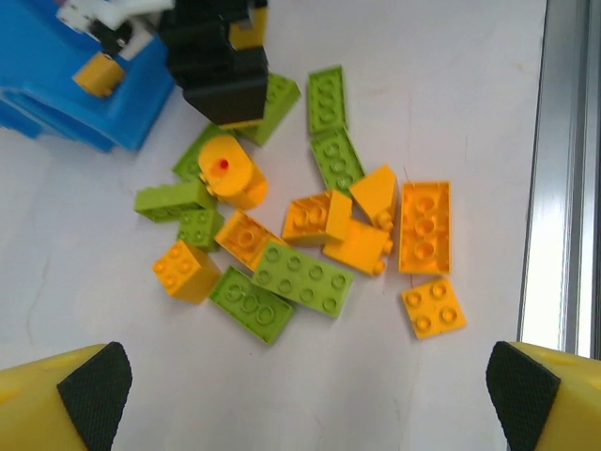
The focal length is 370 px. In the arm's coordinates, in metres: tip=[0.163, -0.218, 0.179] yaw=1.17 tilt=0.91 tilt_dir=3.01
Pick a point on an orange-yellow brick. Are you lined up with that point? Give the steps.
Orange-yellow brick: at (317, 220)
Where the gripper would land if it went straight down: (390, 378)
Offset right in the picture ≈ -0.035 m
Offset up in the picture ≈ 0.101 m
Picture right, in the arm's axes = (cos(yaw), sin(yaw)) = (cos(1.17), sin(1.17)) = (0.390, 0.921)
Picture up, in the arm's axes = (-sin(yaw), cos(yaw)) = (-0.921, 0.390)
Move = offset right × picture right + offset up × picture up = -0.035 × (0.390, 0.921) + 0.101 × (-0.921, 0.390) = (-0.107, 0.007) m
New position = tip + move = (0.163, -0.218) + (-0.107, 0.007) = (0.056, -0.211) m
Distance to move = √((-0.107)² + 0.007²) = 0.107 m
Lined up (within 0.02 m)? 0.107 ≥ 0.02, so no
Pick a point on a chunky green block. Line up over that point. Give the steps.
Chunky green block: at (255, 307)
Where the gripper would land if it went straight down: (390, 378)
Offset right in the picture ≈ -0.090 m
Offset up in the picture ≈ 0.049 m
Picture right, in the arm's axes = (cos(yaw), sin(yaw)) = (cos(1.17), sin(1.17)) = (0.390, 0.921)
Picture up, in the arm's axes = (-sin(yaw), cos(yaw)) = (-0.921, 0.390)
Move = offset right × picture right + offset up × picture up = -0.090 × (0.390, 0.921) + 0.049 × (-0.921, 0.390) = (-0.080, -0.064) m
New position = tip + move = (0.163, -0.218) + (-0.080, -0.064) = (0.083, -0.282) m
Distance to move = √((-0.080)² + (-0.064)²) = 0.102 m
Lined up already (within 0.02 m)? 0.102 ≥ 0.02, so no
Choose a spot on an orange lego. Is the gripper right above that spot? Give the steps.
Orange lego: at (424, 254)
Where the gripper would land if it went straight down: (390, 378)
Offset right in the picture ≈ 0.032 m
Offset up in the picture ≈ 0.072 m
Picture right, in the arm's axes = (cos(yaw), sin(yaw)) = (cos(1.17), sin(1.17)) = (0.390, 0.921)
Picture up, in the arm's axes = (-sin(yaw), cos(yaw)) = (-0.921, 0.390)
Move = offset right × picture right + offset up × picture up = 0.032 × (0.390, 0.921) + 0.072 × (-0.921, 0.390) = (-0.054, 0.058) m
New position = tip + move = (0.163, -0.218) + (-0.054, 0.058) = (0.109, -0.160) m
Distance to move = √((-0.054)² + 0.058²) = 0.079 m
Lined up (within 0.02 m)? 0.079 ≥ 0.02, so no
